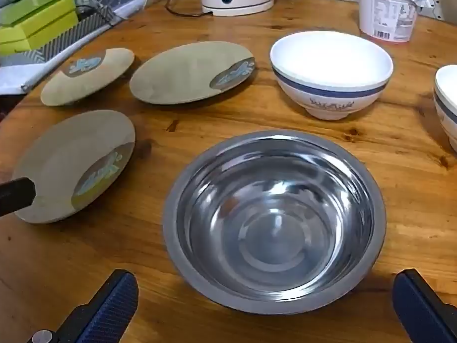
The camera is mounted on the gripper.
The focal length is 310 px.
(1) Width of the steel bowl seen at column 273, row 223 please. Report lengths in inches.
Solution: I'd estimate 5.0 in.
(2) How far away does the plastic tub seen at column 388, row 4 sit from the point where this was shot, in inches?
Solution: Somewhere near 14.0 in.
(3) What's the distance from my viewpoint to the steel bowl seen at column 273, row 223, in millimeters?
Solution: Around 206 mm.
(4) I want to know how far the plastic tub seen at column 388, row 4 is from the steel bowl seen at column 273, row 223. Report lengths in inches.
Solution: About 14.4 in, straight-line.
